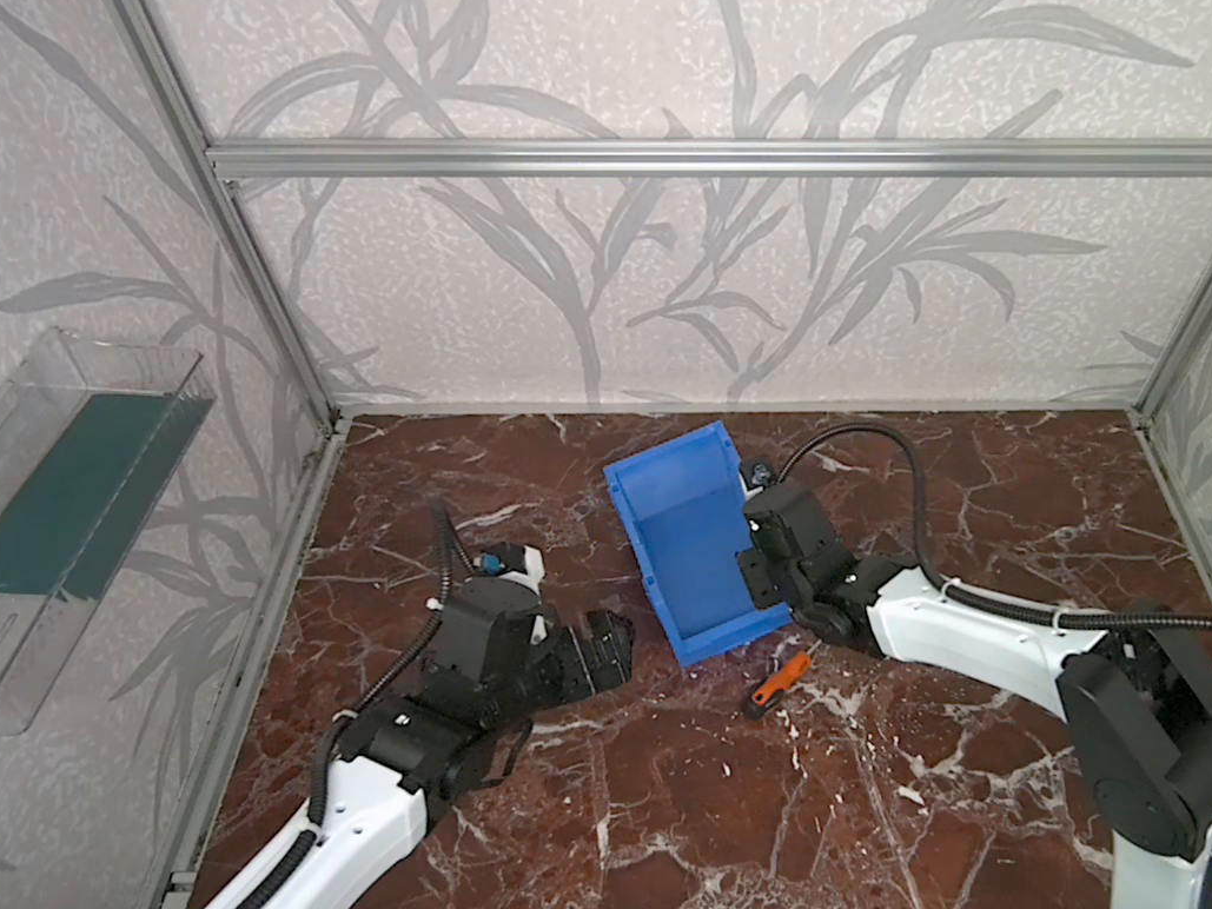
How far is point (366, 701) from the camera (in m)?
0.614
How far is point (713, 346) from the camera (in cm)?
119.8
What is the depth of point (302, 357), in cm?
117.0
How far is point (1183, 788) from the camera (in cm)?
49.8
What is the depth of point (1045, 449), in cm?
119.7
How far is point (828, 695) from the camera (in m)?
0.959
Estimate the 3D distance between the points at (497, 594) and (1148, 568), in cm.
83.4
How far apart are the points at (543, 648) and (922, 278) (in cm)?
70.6
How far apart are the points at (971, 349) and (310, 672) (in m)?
0.945
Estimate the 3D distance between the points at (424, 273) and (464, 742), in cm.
70.9
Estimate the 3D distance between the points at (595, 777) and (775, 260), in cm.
65.4
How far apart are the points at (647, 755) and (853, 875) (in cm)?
23.7
